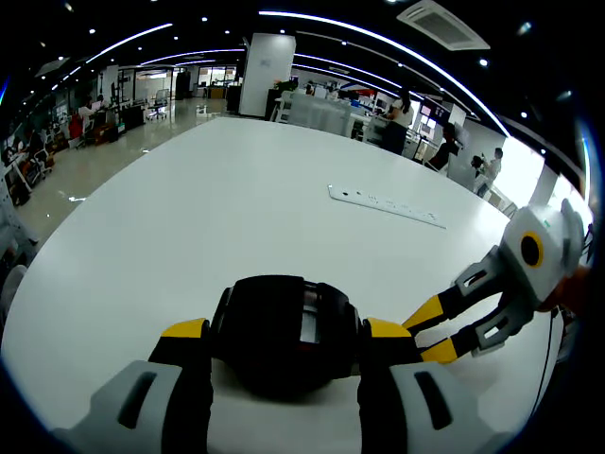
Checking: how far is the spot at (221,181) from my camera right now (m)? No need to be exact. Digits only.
0.32
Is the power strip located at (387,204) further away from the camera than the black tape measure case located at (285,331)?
Yes
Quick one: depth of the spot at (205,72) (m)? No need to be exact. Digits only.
4.21
